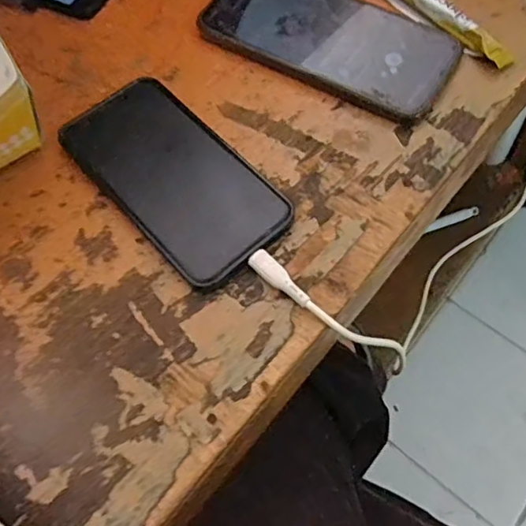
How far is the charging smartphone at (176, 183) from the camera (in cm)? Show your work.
Opposite edges: (100, 101), (248, 258)
Real span across the line of sight ≈ 12.6 cm
Span in pixels = √((248 - 100)² + (258 - 101)²) = 216 px
Focal length ≈ 570 px
Distance from the camera = focal length × real span / span in pixels = 570 × 12.6 / 216 = 33.2 cm
